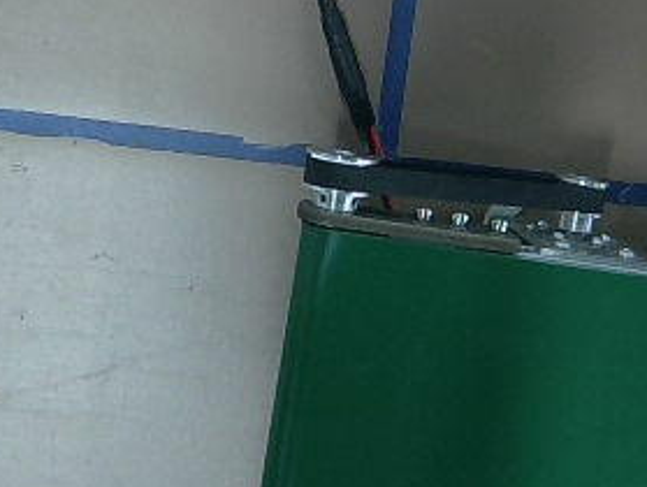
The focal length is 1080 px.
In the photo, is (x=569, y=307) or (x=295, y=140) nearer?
(x=569, y=307)

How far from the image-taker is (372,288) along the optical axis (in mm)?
404

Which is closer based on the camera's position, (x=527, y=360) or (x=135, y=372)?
(x=527, y=360)

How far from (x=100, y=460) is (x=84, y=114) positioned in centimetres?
15.6

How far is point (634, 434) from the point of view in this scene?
0.424 meters

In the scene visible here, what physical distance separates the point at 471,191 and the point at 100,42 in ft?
0.551

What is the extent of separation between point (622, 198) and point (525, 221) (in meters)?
0.068

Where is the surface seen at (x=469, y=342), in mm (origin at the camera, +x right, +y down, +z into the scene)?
(54, 37, 411)

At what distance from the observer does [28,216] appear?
462 mm

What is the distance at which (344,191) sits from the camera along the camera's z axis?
0.398 m

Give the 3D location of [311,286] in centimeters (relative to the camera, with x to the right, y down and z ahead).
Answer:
(-0.5, 1.6, 40.4)

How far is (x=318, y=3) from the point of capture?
44.9 cm

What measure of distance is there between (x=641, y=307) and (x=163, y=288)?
19.8 centimetres

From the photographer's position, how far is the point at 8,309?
47.0 cm

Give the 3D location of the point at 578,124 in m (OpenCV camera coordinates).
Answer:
(0.109, -0.052, 0.468)

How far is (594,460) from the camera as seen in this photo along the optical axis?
1.394 ft

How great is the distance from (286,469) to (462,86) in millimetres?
175

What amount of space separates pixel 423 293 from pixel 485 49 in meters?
0.118

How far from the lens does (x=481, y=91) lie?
1.516 feet

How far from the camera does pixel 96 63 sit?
0.450 metres

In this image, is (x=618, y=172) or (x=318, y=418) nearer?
(x=318, y=418)
